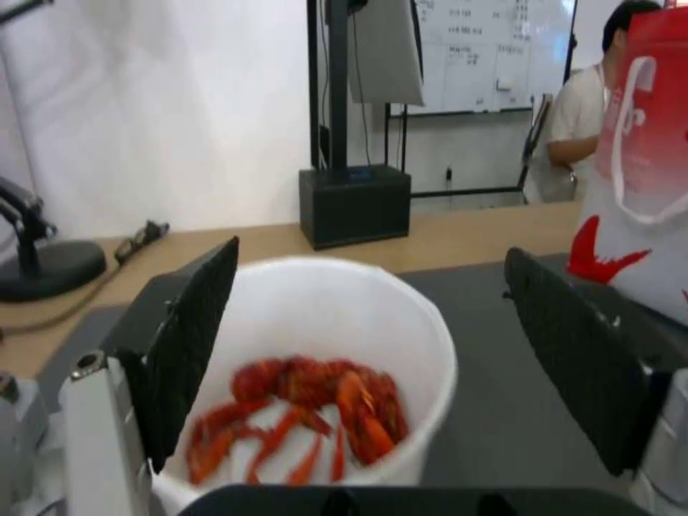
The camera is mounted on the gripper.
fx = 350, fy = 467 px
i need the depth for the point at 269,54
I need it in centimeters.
It's 69.0 cm away.

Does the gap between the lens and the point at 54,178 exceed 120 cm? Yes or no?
no

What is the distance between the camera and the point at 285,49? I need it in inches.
Close to 27.3 in.

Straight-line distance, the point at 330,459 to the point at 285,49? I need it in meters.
Looks like 0.613 m.

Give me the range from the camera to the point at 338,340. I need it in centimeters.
About 35.2 cm.

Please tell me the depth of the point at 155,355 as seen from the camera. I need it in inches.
The camera is 3.1 in from the point at 155,355.

